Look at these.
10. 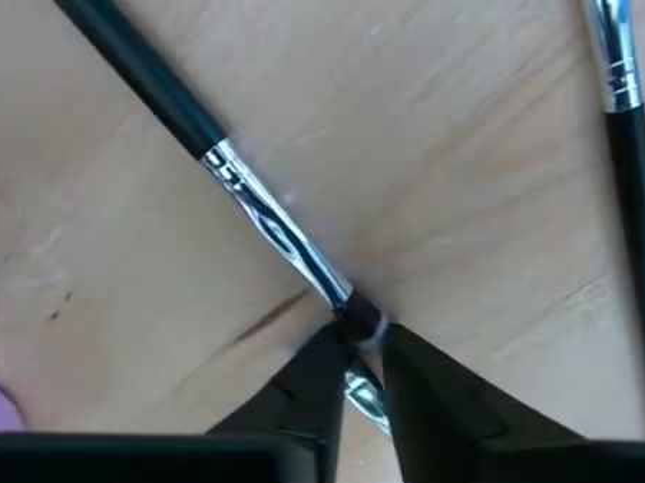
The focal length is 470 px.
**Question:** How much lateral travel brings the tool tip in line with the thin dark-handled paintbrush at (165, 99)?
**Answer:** left: 3.7 cm

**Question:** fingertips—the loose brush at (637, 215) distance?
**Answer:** 6.2 cm

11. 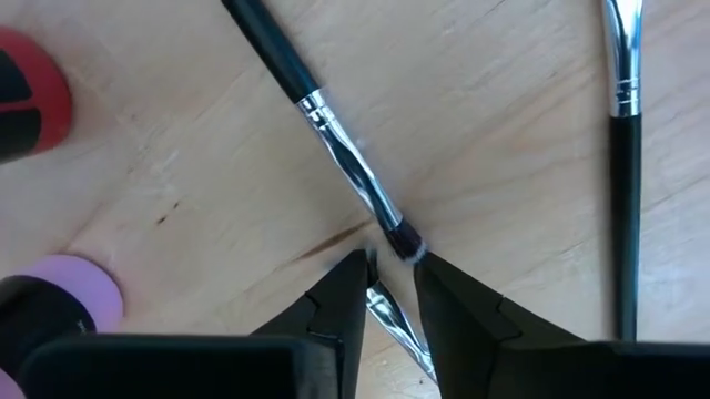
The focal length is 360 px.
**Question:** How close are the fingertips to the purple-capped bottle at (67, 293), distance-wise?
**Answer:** 9.6 cm

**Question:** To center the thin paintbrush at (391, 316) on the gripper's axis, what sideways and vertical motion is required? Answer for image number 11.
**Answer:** left: 0.0 cm and down: 1.4 cm

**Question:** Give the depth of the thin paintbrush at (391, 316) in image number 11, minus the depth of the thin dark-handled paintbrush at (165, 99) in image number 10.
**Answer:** 2.6 cm

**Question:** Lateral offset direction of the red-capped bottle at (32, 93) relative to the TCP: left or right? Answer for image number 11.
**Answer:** left

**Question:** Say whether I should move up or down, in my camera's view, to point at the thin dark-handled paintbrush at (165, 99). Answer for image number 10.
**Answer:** up

